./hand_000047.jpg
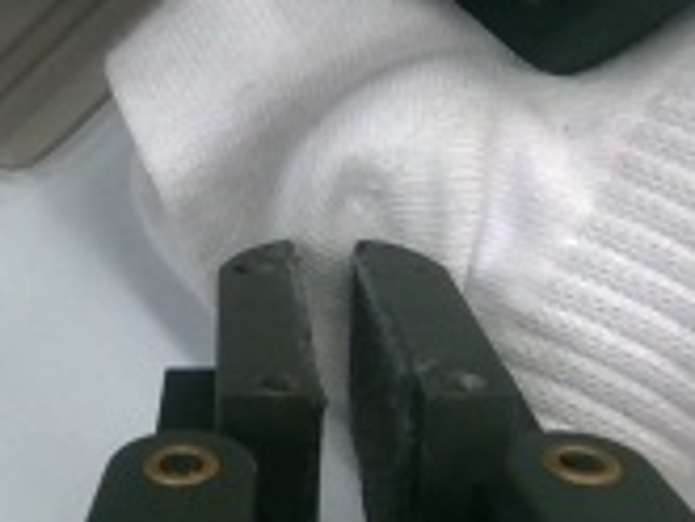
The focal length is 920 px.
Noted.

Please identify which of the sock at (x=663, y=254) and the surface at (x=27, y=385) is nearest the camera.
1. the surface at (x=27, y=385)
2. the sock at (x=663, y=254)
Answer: 2
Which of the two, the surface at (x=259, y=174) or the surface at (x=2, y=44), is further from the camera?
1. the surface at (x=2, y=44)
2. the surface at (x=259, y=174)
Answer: 1
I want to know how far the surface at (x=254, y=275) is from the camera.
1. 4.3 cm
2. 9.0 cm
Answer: 2
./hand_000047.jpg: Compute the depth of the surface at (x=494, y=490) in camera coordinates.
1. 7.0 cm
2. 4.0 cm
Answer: 1
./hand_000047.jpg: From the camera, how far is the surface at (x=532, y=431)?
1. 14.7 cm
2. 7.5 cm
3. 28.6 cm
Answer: 2
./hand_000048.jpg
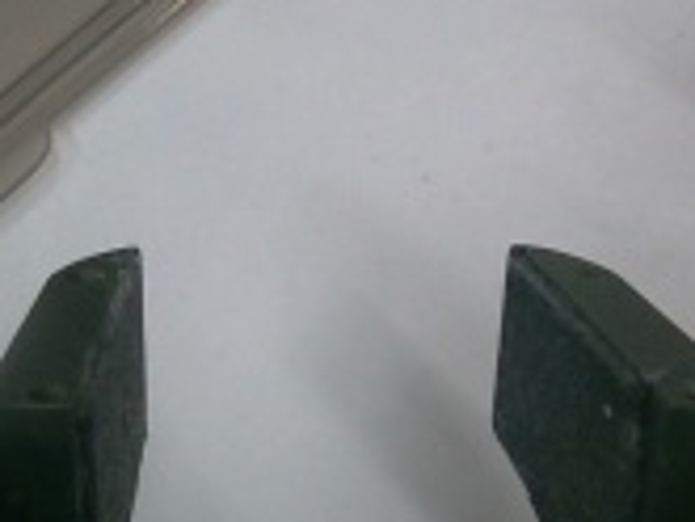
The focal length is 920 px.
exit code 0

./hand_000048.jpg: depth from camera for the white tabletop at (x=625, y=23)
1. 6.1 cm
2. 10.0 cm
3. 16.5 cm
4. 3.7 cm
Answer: 3
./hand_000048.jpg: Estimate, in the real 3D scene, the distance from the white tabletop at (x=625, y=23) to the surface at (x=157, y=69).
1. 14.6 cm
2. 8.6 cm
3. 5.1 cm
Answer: 2
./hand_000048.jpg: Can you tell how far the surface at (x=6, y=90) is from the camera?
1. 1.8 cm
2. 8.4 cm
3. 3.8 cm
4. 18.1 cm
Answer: 4
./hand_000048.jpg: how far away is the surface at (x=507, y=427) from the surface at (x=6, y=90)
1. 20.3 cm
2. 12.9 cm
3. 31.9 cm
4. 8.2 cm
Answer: 2
